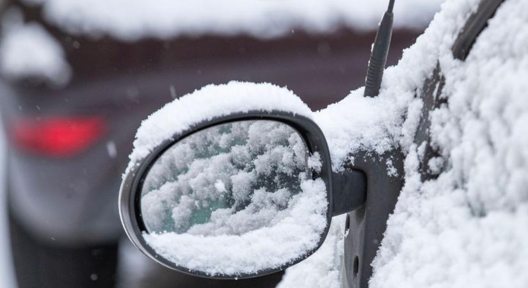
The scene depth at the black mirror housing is seventy-four centimetres.
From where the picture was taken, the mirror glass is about seventy-eight centimetres away.
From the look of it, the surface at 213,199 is seventy-eight centimetres from the camera.
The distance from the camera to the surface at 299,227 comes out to seventy-six centimetres.
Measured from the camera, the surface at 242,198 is seventy-eight centimetres away.
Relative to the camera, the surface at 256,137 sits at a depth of seventy-seven centimetres.
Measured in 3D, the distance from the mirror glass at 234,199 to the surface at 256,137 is six centimetres.
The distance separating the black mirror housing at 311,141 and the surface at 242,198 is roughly nine centimetres.
